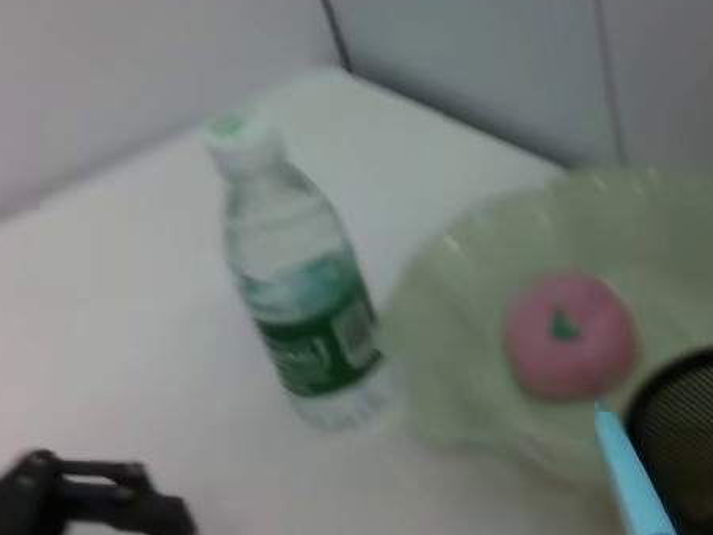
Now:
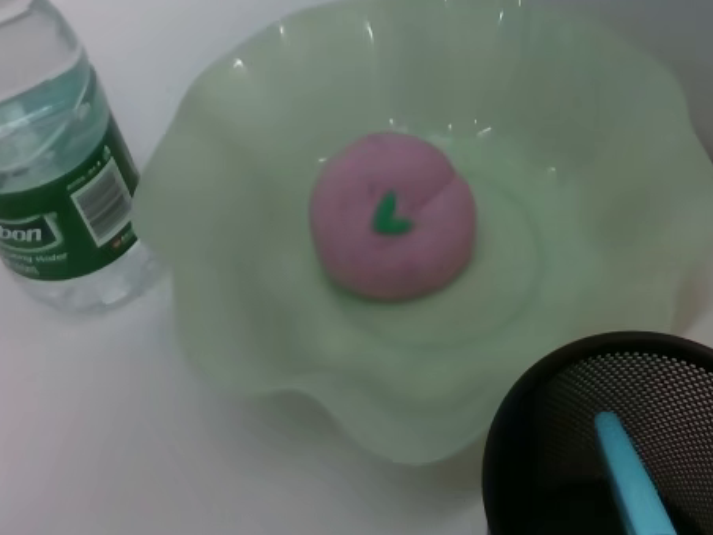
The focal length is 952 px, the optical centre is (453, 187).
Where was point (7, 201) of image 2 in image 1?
[288, 328]
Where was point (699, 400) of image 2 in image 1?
out of view
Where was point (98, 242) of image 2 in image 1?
[351, 361]
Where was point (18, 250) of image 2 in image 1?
[295, 369]
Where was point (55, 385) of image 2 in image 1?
[325, 481]
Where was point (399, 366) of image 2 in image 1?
[582, 448]
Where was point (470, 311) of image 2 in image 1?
hidden
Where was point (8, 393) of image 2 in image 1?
[291, 488]
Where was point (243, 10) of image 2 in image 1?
[448, 217]
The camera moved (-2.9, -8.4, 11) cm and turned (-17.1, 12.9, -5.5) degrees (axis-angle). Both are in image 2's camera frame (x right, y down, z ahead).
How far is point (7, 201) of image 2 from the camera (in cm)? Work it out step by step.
In image 1: (288, 328)
Lens distortion: small
With the camera's turn undone = (288, 328) rotated by (17.1, -12.9, 5.5) degrees = (52, 12)
Shift in y = 12 − 201 = -189 px
Pixels from centre = 12 − 187 = -175 px
Depth = (focal length × move down − pixels from centre × move ahead) / shift = (952 × (-8.4) − (-175) × 11) / (-189) = (-7996.8 − (-1925)) / (-189) = -6071.8 / (-189) = 32.1 cm
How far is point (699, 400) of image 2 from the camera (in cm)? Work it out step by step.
In image 1: out of view, so can't triangulate
Estimated depth ≈ 26.6 cm
